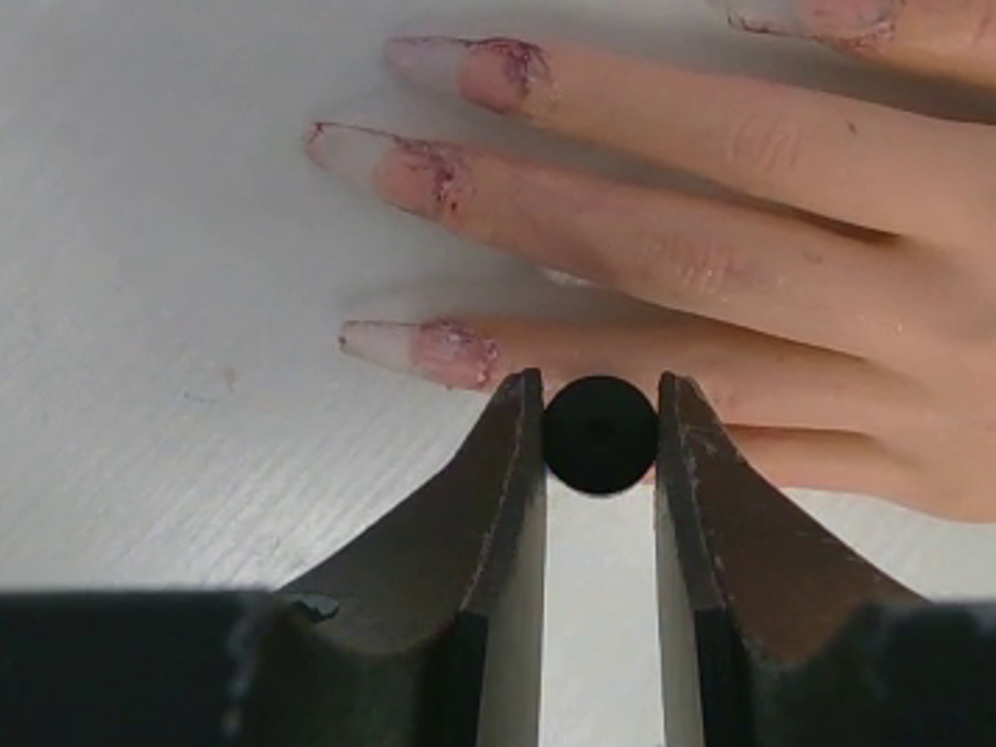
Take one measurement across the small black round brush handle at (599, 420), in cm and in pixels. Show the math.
Real size ≈ 1.5 cm
Endpoints: (599, 377), (599, 497)
Apparent size = 497 − 377 = 120 px
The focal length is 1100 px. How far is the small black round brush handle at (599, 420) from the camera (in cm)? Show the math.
Depth = focal length × real size / apparent size = 1100 × 1.5 / 120 = 13.8 cm
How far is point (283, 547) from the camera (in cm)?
18.3
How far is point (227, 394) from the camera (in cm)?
17.4
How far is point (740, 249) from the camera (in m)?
0.162
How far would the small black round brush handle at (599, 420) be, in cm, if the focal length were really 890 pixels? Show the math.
Depth = focal length × real size / apparent size = 890 × 1.5 / 120 = 11.1 cm
